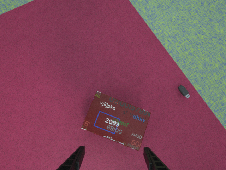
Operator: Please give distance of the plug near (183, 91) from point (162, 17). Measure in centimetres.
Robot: Best guess: 93.0 cm.
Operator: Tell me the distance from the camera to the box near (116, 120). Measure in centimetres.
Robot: About 22.0 cm from the camera.
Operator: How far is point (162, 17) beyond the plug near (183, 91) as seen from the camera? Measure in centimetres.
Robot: 76.7 cm more distance.
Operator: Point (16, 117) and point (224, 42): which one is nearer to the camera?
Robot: Point (16, 117) sits closer.
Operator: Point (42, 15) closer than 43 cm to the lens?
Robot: Yes.
